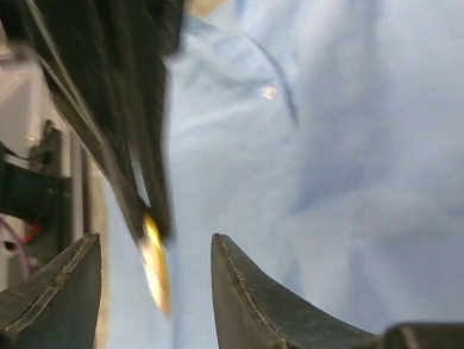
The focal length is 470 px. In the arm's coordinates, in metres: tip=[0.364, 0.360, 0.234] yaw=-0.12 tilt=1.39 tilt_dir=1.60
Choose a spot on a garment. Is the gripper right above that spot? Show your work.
Garment: at (345, 137)
Spot straight below the gripper: (380, 329)
Gap right in the image ≈ 0.008 m, ignoring height (the point only appears left of the landing spot because of the viewpoint)
Gap up in the image ≈ 0.126 m
Image right, in the arm's axes = (cos(yaw), sin(yaw)) = (cos(-0.12), sin(-0.12)) = (0.993, -0.120)
Image up, in the arm's axes = (-sin(yaw), cos(yaw)) = (0.120, 0.993)
Move = gap right × image right + gap up × image up = 0.008 × (0.993, -0.120) + 0.126 × (0.120, 0.993) = (0.023, 0.124) m
Goal = tip + move = (0.364, 0.360) + (0.023, 0.124) = (0.387, 0.484) m
Distance to move = √(0.023² + 0.124²) = 0.126 m
Lined up (within 0.02 m)? 0.126 ≥ 0.02, so no
